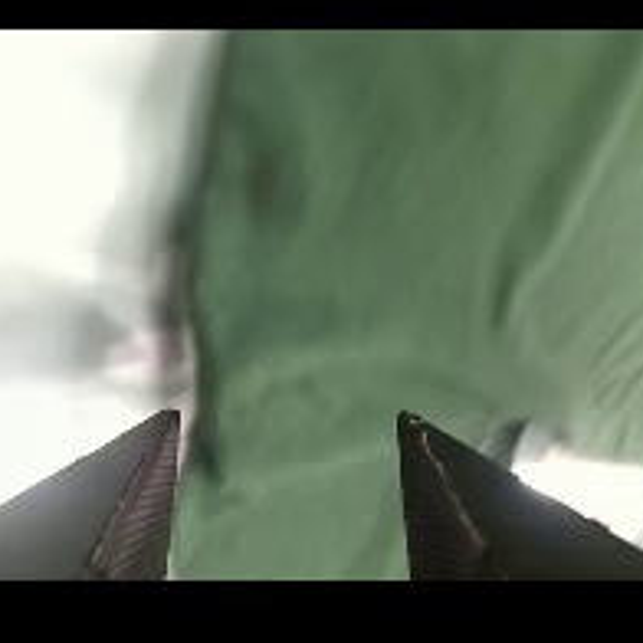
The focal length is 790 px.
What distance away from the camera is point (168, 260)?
0.164 metres

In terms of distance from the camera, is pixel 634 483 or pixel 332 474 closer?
pixel 332 474

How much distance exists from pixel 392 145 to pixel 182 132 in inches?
2.58

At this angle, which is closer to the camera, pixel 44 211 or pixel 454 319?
pixel 44 211

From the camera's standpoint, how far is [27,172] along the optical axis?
0.131 metres

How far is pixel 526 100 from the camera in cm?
23.0

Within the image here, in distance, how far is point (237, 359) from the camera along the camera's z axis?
19.7cm

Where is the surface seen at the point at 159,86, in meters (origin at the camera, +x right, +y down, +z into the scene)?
(-0.029, -0.042, 0.141)

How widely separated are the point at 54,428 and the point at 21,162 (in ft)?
0.200

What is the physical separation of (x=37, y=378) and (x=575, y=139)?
0.191m

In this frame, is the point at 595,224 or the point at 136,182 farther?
the point at 595,224

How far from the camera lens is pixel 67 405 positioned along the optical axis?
0.539 feet

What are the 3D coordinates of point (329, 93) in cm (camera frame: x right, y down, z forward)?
(0.2, -5.0, 17.2)

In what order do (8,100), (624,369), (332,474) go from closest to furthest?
(8,100) < (332,474) < (624,369)

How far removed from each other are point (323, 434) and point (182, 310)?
0.086m

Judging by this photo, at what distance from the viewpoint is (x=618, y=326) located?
0.388 m

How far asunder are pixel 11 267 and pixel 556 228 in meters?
0.205

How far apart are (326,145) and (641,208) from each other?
204 millimetres

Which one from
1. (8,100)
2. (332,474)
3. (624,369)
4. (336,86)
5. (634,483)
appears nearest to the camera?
(8,100)

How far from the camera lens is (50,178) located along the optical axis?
0.443 feet

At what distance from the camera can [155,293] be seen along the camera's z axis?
0.545 feet

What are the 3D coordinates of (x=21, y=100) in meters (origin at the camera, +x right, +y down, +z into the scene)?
(-0.048, -0.035, 0.124)

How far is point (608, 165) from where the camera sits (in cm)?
29.1
